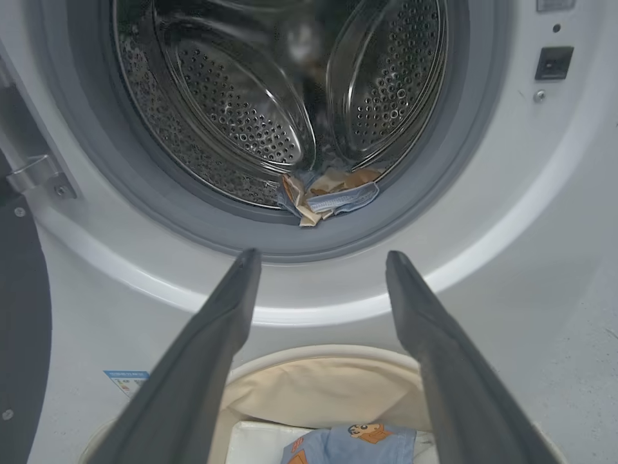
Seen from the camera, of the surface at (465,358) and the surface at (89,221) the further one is the surface at (89,221).
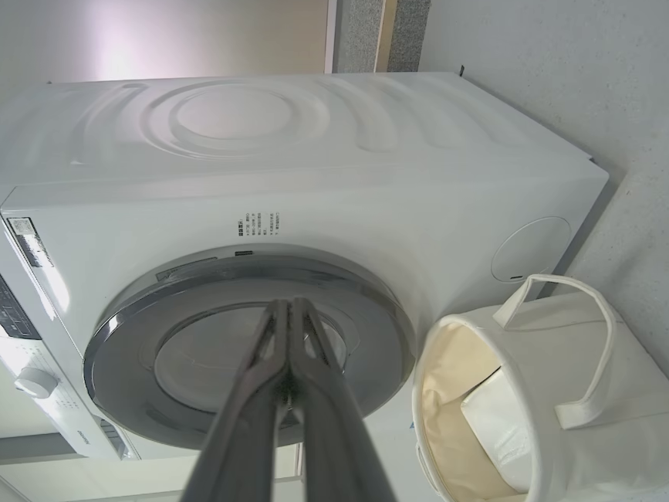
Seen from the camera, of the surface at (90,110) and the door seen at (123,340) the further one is the surface at (90,110).
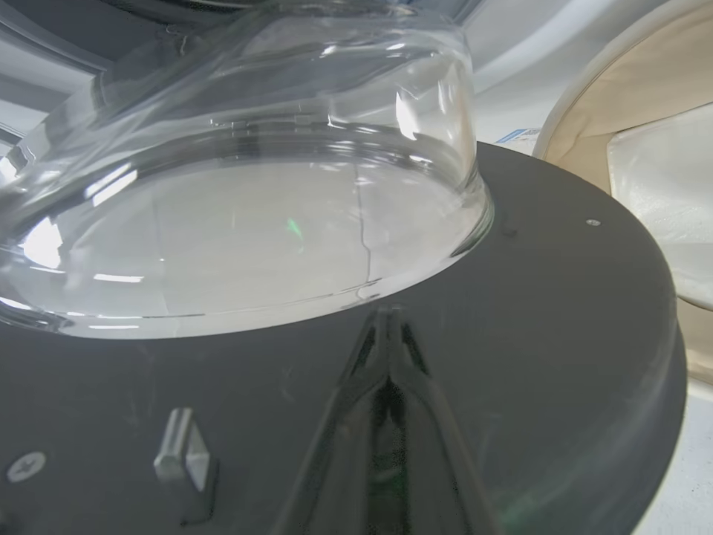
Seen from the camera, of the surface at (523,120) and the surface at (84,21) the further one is the surface at (523,120).
